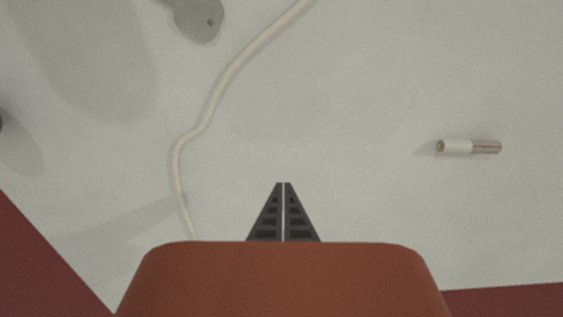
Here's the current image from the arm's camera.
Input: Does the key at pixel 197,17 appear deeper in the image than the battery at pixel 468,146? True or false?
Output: false
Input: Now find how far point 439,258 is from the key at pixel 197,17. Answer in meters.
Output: 0.320 meters
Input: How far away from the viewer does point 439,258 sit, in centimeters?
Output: 28.7 centimeters
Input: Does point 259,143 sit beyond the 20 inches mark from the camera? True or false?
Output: false
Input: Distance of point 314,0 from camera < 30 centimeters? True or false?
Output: true
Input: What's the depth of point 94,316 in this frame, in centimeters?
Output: 219.1 centimeters
